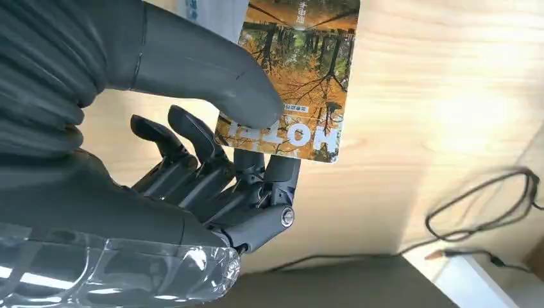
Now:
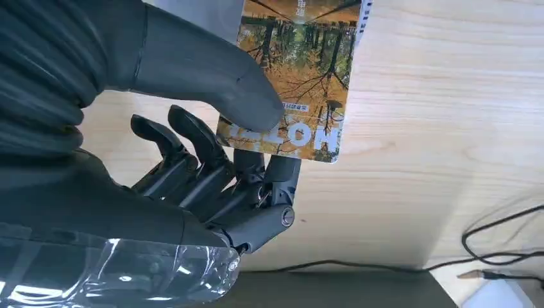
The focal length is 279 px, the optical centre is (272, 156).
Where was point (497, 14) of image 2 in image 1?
[436, 36]
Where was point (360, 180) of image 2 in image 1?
[342, 175]
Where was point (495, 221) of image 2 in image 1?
[450, 202]
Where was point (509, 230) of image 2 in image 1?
[460, 209]
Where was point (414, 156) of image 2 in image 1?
[384, 150]
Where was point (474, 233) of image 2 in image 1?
[434, 215]
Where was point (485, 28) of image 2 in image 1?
[429, 46]
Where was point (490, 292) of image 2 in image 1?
[453, 269]
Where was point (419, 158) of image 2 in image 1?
[388, 152]
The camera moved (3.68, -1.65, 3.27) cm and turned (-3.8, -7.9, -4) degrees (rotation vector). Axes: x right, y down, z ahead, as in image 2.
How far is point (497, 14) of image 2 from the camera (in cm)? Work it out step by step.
In image 1: (436, 36)
Lens distortion: small
Corrected for the turn = (436, 36) rotated by (3.8, 7.9, 4) degrees = (510, 14)
Shift in x = 510 − 497 = 13 px
Pixels from centre = 510 − 272 = 238 px
Depth = (focal length × move right − pixels from centre × move ahead) ÷ shift = (279 × 3.68 − 238 × 3.27) ÷ 13 = (1026.72 − 778.26) ÷ 13 = 248.46 ÷ 13 = 19.1 cm
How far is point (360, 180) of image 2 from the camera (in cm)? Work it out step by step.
In image 1: (342, 175)
Lens distortion: small
Corrected for the turn = (342, 175) rotated by (3.8, 7.9, 4) degrees = (383, 163)
Shift in x = 383 − 360 = 23 px
Pixels from centre = 383 − 272 = 111 px
Depth = (focal length × move right − pixels from centre × move ahead) ÷ shift = (279 × 3.68 − 111 × 3.27) ÷ 23 = (1026.72 − 362.97) ÷ 23 = 663.75 ÷ 23 = 28.9 cm
